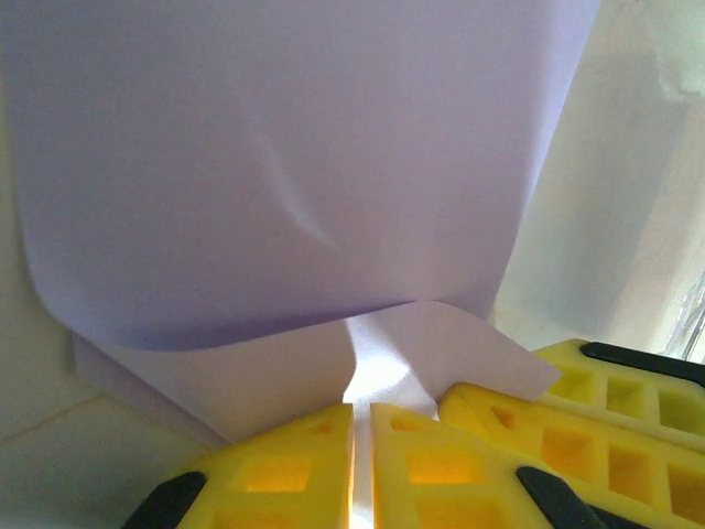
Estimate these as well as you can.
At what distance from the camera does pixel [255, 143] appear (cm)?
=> 6
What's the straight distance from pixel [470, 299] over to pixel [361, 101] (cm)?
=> 6
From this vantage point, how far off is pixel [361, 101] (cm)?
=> 7
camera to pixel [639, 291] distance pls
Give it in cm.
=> 22
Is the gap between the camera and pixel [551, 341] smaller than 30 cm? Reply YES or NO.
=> YES
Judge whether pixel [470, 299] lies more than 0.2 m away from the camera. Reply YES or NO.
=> NO
